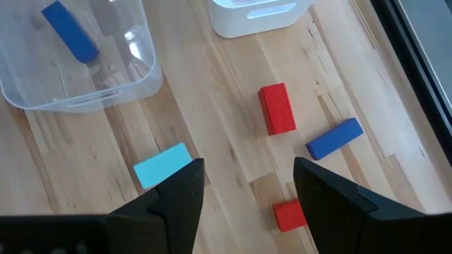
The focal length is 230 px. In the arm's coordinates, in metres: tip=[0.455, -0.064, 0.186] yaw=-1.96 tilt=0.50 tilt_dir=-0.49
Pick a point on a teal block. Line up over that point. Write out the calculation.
Teal block: at (159, 166)
Spot straight below the gripper: (231, 161)
Error right in the image ≈ -0.083 m
Error up in the image ≈ -0.005 m
Image right, in the arm's axes = (cos(yaw), sin(yaw)) = (cos(-1.96), sin(-1.96)) = (-0.379, -0.925)
Image up, in the arm's axes = (-sin(yaw), cos(yaw)) = (0.925, -0.379)
Move = error right · image right + error up · image up = -0.083 · (-0.379, -0.925) + (-0.005) · (0.925, -0.379) = (0.027, 0.079) m
Goal = tip + move = (0.455, -0.064) + (0.027, 0.079) = (0.482, 0.015) m
Distance to move = √(0.027² + 0.079²) = 0.083 m
Lined up already (within 0.02 m)? 0.083 ≥ 0.02, so no
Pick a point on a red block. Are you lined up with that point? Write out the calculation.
Red block: at (273, 97)
Spot straight below the gripper: (231, 161)
Error right in the image ≈ 0.051 m
Error up in the image ≈ 0.078 m
Image right, in the arm's axes = (cos(yaw), sin(yaw)) = (cos(-1.96), sin(-1.96)) = (-0.379, -0.925)
Image up, in the arm's axes = (-sin(yaw), cos(yaw)) = (0.925, -0.379)
Move = error right · image right + error up · image up = 0.051 · (-0.379, -0.925) + 0.078 · (0.925, -0.379) = (0.053, -0.077) m
Goal = tip + move = (0.455, -0.064) + (0.053, -0.077) = (0.508, -0.141) m
Distance to move = √(0.053² + (-0.077)²) = 0.093 m
Lined up (within 0.02 m)? 0.093 ≥ 0.02, so no
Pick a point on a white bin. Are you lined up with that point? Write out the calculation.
White bin: at (49, 82)
Spot straight below the gripper: (231, 161)
Error right in the image ≈ -0.229 m
Error up in the image ≈ 0.100 m
Image right, in the arm's axes = (cos(yaw), sin(yaw)) = (cos(-1.96), sin(-1.96)) = (-0.379, -0.925)
Image up, in the arm's axes = (-sin(yaw), cos(yaw)) = (0.925, -0.379)
Move = error right · image right + error up · image up = -0.229 · (-0.379, -0.925) + 0.100 · (0.925, -0.379) = (0.179, 0.174) m
Goal = tip + move = (0.455, -0.064) + (0.179, 0.174) = (0.634, 0.110) m
Distance to move = √(0.179² + 0.174²) = 0.250 m
Lined up (within 0.02 m)? 0.250 ≥ 0.02, so no
